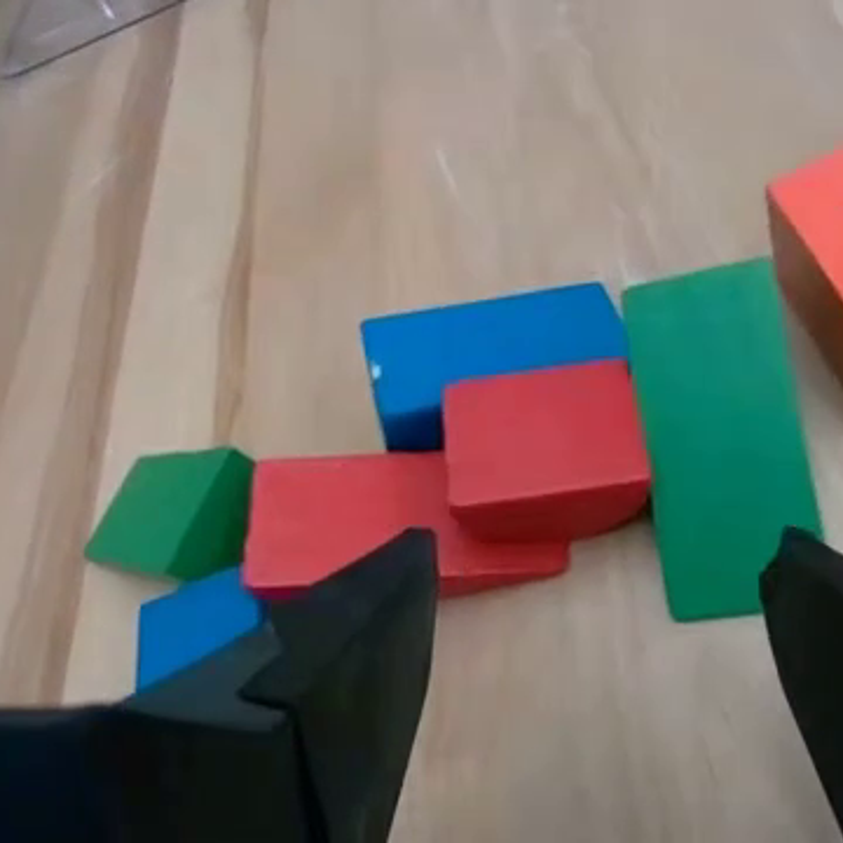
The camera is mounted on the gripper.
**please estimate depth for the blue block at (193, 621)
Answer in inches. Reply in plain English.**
Looking through the camera, the blue block at (193, 621) is about 6.1 inches away.

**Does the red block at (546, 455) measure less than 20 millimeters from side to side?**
Nope.

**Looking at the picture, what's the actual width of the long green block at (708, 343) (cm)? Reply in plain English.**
The long green block at (708, 343) measures 2.8 centimeters across.

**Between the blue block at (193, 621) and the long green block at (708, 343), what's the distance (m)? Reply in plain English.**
The Euclidean distance from the blue block at (193, 621) to the long green block at (708, 343) measures 0.118 meters.

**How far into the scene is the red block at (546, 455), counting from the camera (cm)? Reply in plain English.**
The range from the camera to the red block at (546, 455) is 14.5 centimeters.

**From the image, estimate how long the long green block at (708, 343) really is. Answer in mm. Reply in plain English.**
The maximum extent of the long green block at (708, 343) is roughly 65 millimeters.

